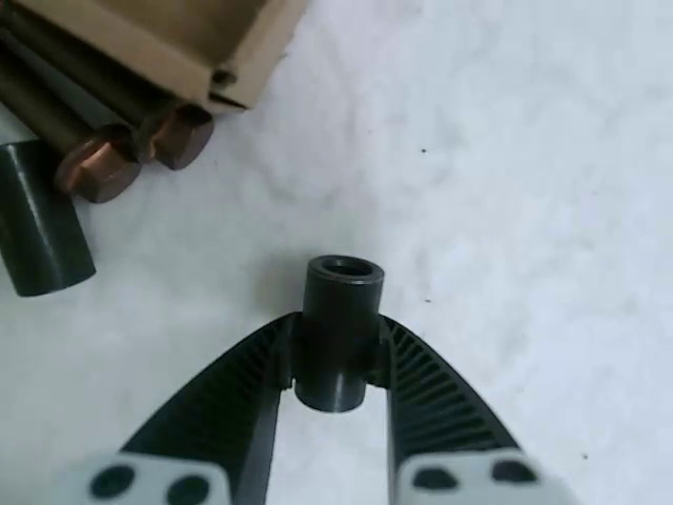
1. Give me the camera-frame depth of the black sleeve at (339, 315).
10.4 cm
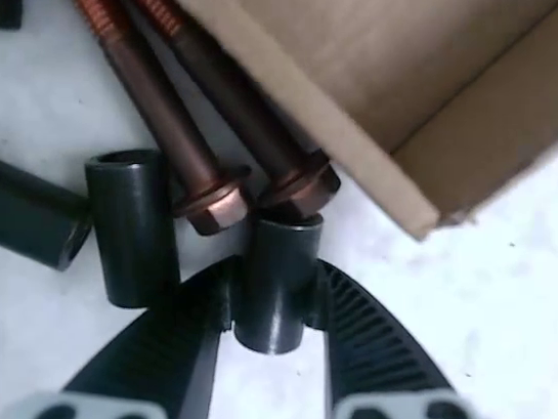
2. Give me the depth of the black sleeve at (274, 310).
10.7 cm
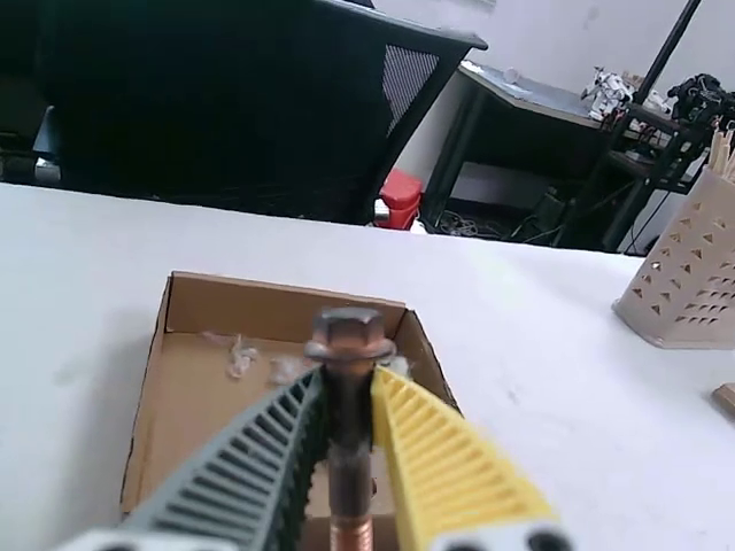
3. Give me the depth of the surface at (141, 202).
43.7 cm
